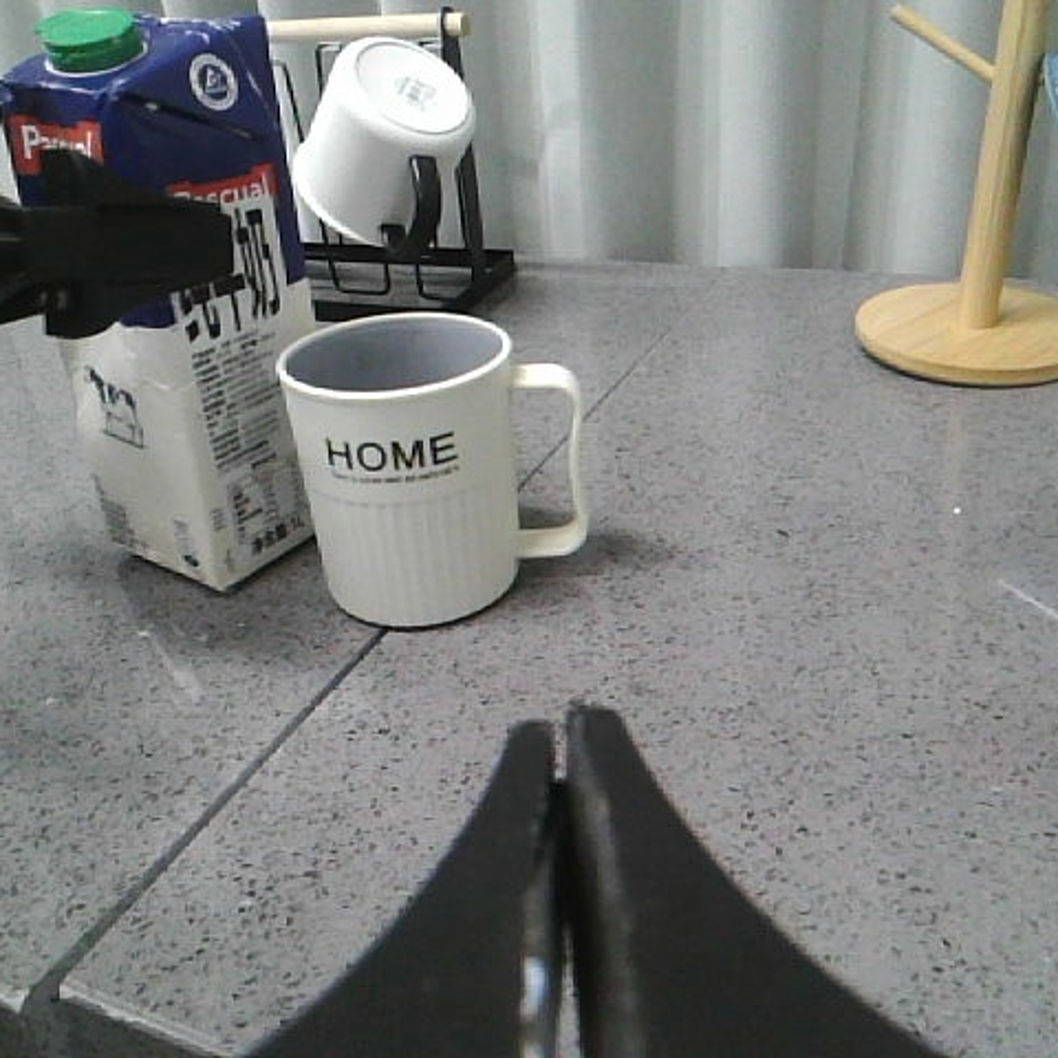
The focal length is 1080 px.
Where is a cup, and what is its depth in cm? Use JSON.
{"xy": [402, 395], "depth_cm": 35.2}
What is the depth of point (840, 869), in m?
0.292
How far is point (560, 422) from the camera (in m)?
0.555
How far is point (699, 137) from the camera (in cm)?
75.7
